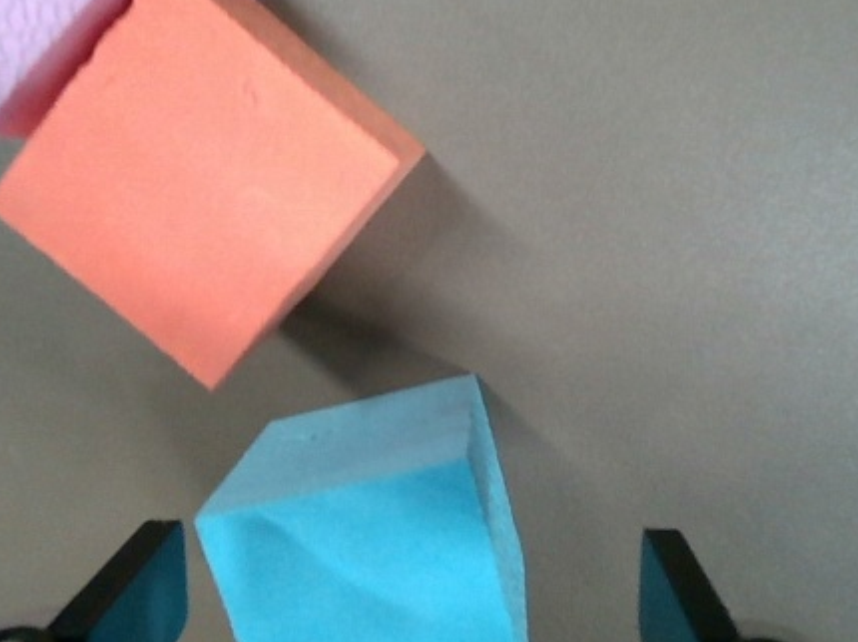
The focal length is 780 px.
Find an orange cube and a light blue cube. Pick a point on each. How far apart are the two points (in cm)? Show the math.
Orange cube: pixel (204, 166), depth ~ 15.1 cm
Light blue cube: pixel (368, 577), depth ~ 16.6 cm
Gap in the image plane ~ 9.1 cm
Depth gap = 16.6 - 15.1 = 1.5 cm
Total distance = sqrt(gap in the image plane**2 + depth gap**2) = sqrt(9.1**2 + 1.5**2) = 9.2 cm
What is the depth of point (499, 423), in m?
0.219
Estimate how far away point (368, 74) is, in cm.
20.4
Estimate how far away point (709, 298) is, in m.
0.210
